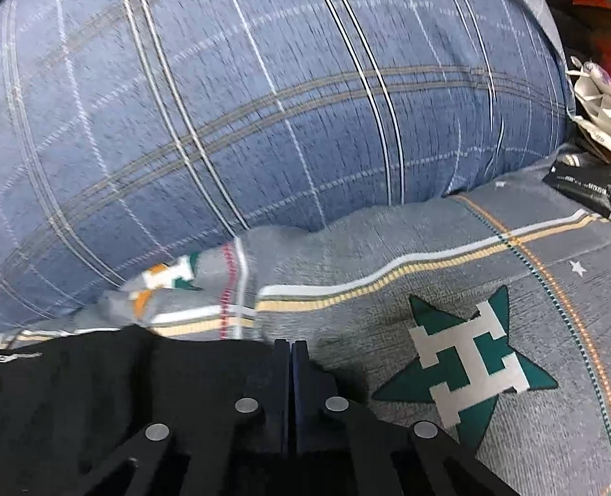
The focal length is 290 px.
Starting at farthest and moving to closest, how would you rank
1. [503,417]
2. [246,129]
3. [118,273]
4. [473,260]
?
[118,273], [246,129], [473,260], [503,417]

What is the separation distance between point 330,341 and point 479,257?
12.3 cm

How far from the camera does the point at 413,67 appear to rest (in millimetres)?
203

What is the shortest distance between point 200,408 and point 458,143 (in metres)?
0.307

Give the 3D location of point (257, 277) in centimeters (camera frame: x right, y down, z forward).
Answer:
(-3.5, 2.2, 20.6)

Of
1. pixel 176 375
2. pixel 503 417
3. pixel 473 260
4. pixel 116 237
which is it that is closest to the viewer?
pixel 503 417

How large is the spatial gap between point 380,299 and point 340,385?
58mm

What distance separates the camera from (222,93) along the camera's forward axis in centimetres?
19.5

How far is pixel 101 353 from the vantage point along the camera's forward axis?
171 millimetres

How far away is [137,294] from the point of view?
0.750 feet

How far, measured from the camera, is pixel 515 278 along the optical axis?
15.8 centimetres

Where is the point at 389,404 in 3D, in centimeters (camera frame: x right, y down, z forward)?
(4.3, 7.7, 12.4)

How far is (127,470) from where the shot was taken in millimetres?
43

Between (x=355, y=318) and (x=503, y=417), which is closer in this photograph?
(x=503, y=417)

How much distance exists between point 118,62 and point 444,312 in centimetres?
30.7

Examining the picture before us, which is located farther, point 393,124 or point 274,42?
point 393,124

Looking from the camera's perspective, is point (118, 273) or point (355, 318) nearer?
point (355, 318)

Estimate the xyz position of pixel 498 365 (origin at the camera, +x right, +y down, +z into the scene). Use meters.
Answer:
(0.107, 0.061, 0.122)

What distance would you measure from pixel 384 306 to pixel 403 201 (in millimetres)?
143

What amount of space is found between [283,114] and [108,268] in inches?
8.84

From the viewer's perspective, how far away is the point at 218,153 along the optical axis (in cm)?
21.5

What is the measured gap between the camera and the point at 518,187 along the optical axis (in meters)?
0.246

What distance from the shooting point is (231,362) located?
0.154m
